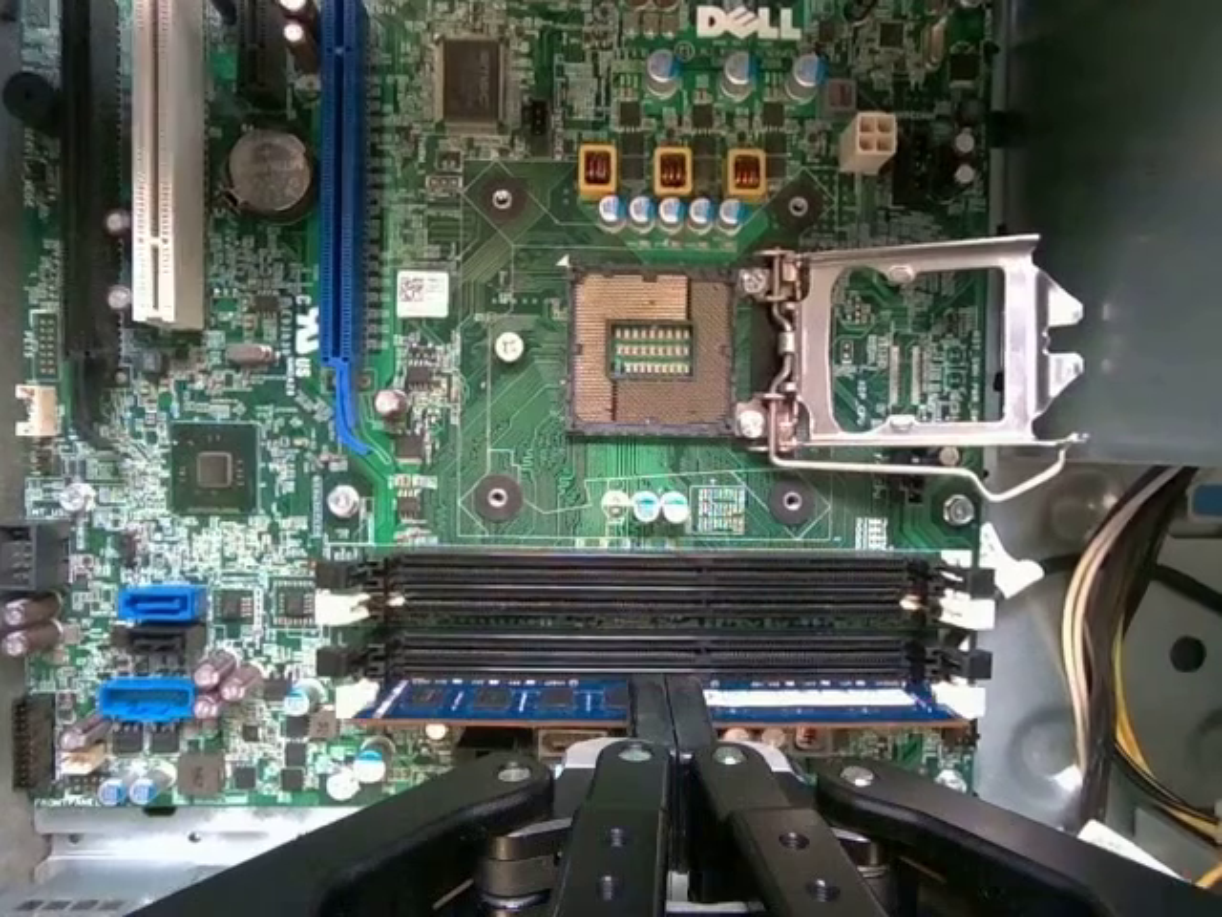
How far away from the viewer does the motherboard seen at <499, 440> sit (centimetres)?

Close to 19.2 centimetres.

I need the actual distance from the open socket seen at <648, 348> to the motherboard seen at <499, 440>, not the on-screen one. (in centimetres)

It comes to 4.4 centimetres.

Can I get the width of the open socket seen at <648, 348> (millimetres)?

Probably around 40 millimetres.

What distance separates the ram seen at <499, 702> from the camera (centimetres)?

17.8 centimetres.

